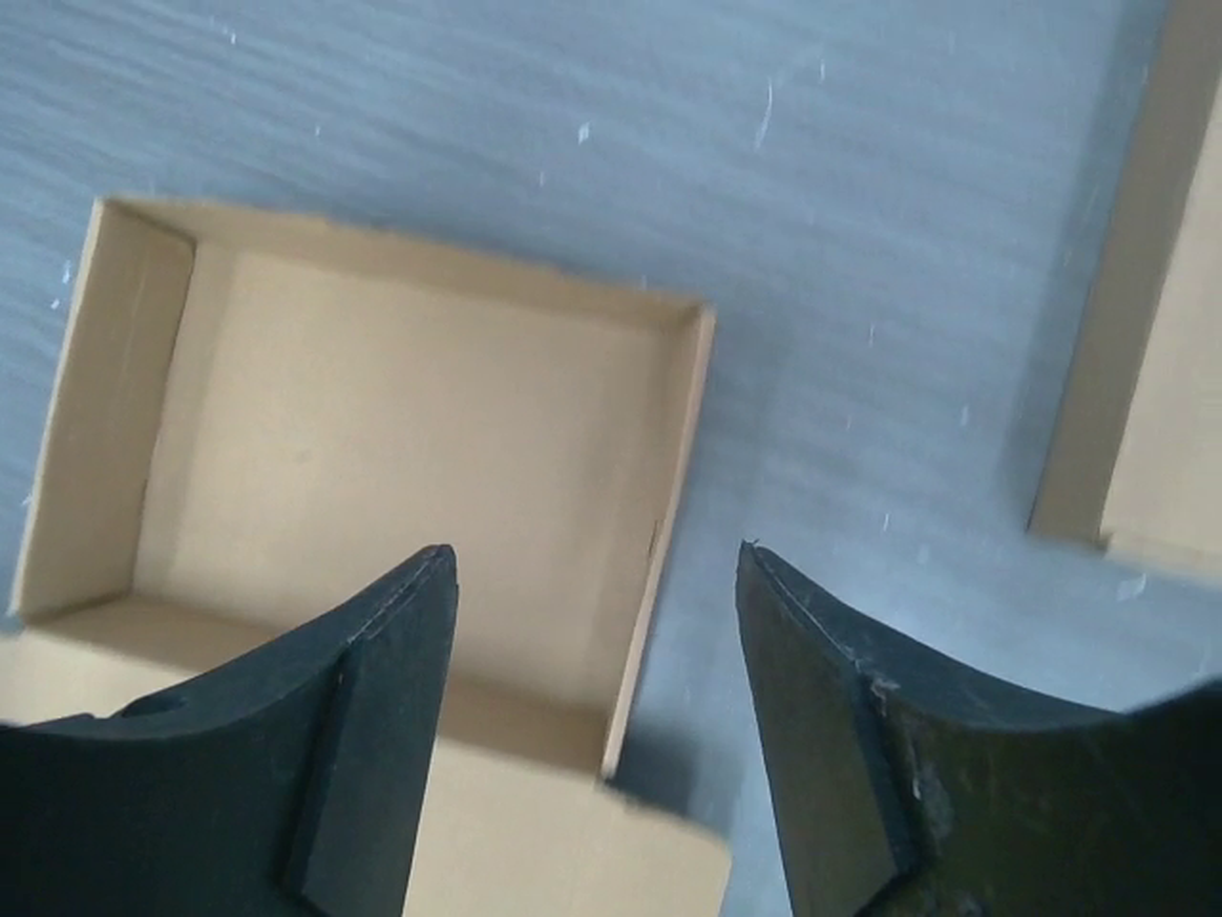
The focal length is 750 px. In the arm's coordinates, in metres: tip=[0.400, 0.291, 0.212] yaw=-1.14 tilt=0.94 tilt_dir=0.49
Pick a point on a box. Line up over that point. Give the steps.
Box: at (1131, 488)
Spot straight below the gripper: (636, 532)
Gap right in the picture ≈ 0.179 m
Gap up in the picture ≈ 0.017 m
Picture right, in the arm's axes = (cos(yaw), sin(yaw)) = (cos(-1.14), sin(-1.14)) = (0.418, -0.909)
Picture up, in the arm's axes = (-sin(yaw), cos(yaw)) = (0.909, 0.418)
Move = gap right × picture right + gap up × picture up = 0.179 × (0.418, -0.909) + 0.017 × (0.909, 0.418) = (0.090, -0.156) m
New position = tip + move = (0.400, 0.291) + (0.090, -0.156) = (0.490, 0.135) m
Length of the move = √(0.090² + (-0.156)²) = 0.180 m
Already lined up (within 0.02 m)? 0.180 ≥ 0.02, so no
